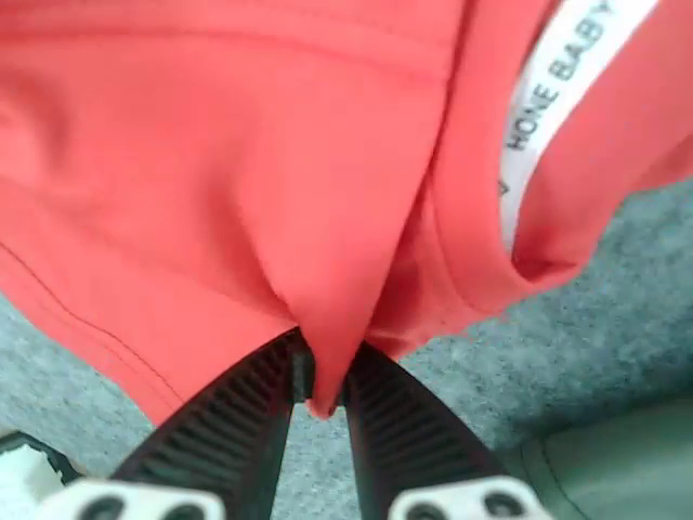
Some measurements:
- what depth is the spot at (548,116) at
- The depth is 10 centimetres.
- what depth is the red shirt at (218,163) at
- The depth is 12 centimetres.
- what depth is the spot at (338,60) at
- The depth is 10 centimetres.
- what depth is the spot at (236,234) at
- The depth is 12 centimetres.
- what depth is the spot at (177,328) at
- The depth is 15 centimetres.
